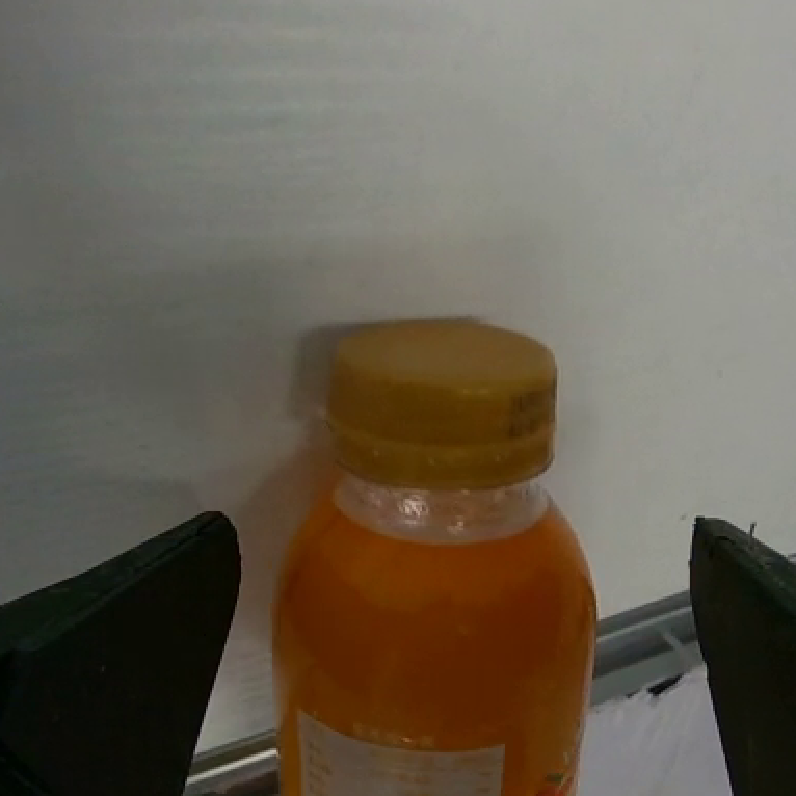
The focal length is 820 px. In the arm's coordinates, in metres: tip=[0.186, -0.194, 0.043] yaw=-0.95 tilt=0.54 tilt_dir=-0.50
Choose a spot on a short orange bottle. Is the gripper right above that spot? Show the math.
Short orange bottle: pixel (433, 666)
Where the gripper would land: (460, 536)
Gap right in the picture ≈ -0.015 m
Gap up in the picture ≈ -0.007 m
Picture right, in the arm's axes = (cos(yaw), sin(yaw)) = (cos(-0.95), sin(-0.95)) = (0.582, -0.813)
Picture up, in the arm's axes = (-sin(yaw), cos(yaw)) = (0.813, 0.582)
Move = gap right × picture right + gap up × picture up = -0.015 × (0.582, -0.813) + (-0.007) × (0.813, 0.582) = (-0.014, 0.008) m
Target = tip + move = (0.186, -0.194) + (-0.014, 0.008) = (0.172, -0.186) m
Distance to move = √((-0.014)² + 0.008²) = 0.016 m
Lined up (within 0.02 m)? 0.016 < 0.02, so yes
